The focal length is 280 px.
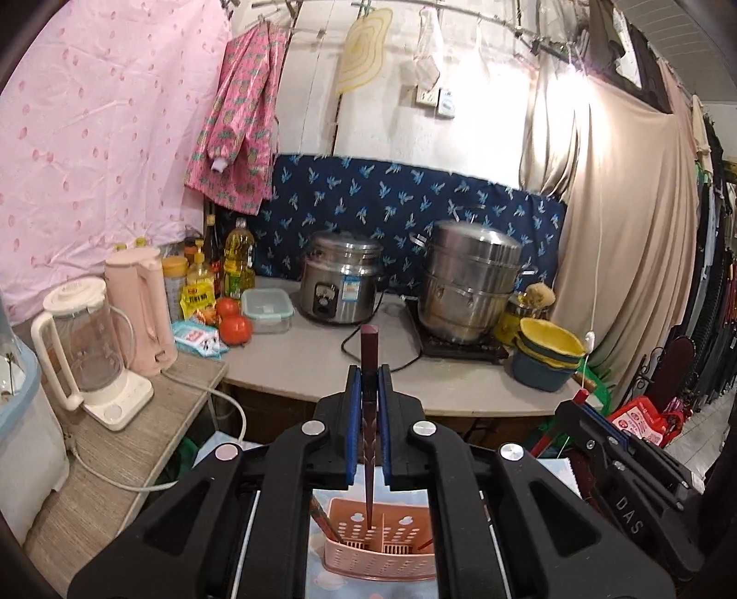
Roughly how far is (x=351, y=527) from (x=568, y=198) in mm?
1292

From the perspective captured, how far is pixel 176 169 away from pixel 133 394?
2.377ft

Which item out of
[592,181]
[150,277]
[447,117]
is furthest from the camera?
[447,117]

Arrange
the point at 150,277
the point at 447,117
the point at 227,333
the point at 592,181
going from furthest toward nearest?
the point at 447,117 > the point at 592,181 > the point at 227,333 > the point at 150,277

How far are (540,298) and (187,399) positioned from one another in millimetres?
1029

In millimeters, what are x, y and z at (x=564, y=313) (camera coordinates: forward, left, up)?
(962, -804, -59)

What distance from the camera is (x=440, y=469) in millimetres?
58

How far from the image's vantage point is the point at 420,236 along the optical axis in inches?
37.38

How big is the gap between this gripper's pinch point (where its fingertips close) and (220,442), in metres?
0.463

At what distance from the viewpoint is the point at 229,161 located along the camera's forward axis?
0.747 metres

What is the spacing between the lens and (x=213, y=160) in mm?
739

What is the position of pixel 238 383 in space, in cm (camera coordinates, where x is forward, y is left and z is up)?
(56.4, 28.9, -18.7)

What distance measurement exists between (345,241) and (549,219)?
0.835 metres

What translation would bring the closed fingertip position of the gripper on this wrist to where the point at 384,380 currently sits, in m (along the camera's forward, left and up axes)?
(-0.026, -0.006, 0.004)

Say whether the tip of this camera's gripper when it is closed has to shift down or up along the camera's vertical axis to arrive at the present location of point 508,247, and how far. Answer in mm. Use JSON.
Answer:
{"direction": "up", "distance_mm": 171}

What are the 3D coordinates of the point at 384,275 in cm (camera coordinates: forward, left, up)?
(114.4, -6.4, 9.6)

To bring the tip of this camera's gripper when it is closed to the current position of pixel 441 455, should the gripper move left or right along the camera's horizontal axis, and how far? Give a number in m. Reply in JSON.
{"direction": "right", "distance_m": 0.019}

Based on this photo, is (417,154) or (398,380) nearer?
(398,380)

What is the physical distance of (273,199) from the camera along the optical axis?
100.8 cm

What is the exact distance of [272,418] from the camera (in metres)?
0.739

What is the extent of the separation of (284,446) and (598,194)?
122.6cm

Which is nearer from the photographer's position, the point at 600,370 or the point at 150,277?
the point at 150,277

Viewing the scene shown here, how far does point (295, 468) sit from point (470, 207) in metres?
1.093

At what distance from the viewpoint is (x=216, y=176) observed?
0.807 metres

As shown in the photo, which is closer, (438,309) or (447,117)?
(438,309)

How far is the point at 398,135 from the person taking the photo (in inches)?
39.59

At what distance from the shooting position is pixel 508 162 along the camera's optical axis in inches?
40.73
